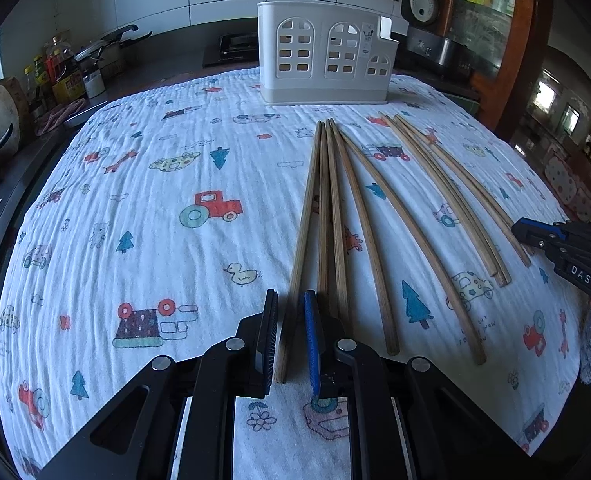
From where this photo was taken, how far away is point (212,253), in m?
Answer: 0.14 m
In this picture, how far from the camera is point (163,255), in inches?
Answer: 6 in
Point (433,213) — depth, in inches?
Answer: 7 in
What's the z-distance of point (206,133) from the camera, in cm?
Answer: 23 cm
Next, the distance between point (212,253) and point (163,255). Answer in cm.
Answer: 3 cm
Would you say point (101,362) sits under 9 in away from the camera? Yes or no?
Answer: Yes
